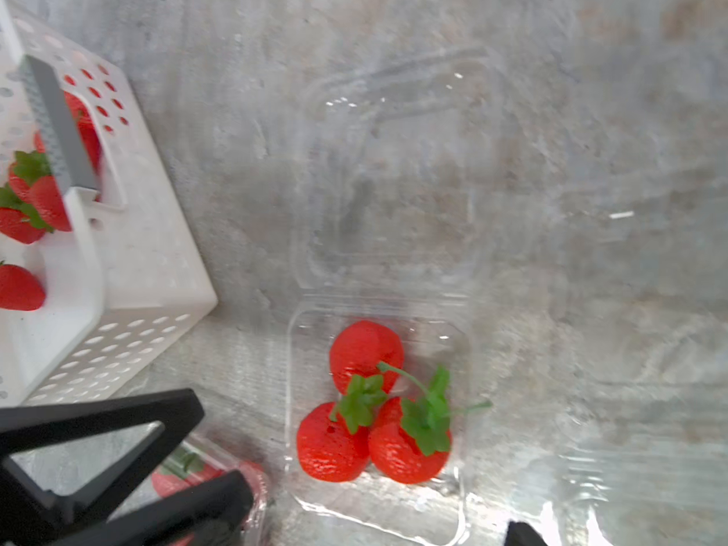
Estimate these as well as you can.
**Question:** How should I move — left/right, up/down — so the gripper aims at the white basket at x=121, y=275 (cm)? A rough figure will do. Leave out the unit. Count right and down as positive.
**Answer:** [-13, -2]

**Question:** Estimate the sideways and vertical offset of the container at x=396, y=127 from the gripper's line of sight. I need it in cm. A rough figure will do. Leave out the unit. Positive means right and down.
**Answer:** [1, -8]

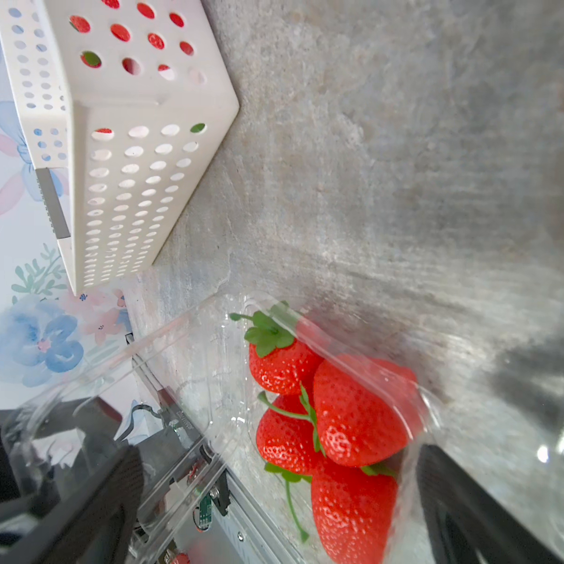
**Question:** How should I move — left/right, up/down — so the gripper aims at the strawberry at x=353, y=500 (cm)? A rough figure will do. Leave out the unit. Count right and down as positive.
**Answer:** [3, 4]

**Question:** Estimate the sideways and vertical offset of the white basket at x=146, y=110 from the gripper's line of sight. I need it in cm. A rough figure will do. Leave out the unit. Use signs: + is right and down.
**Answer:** [-6, -9]

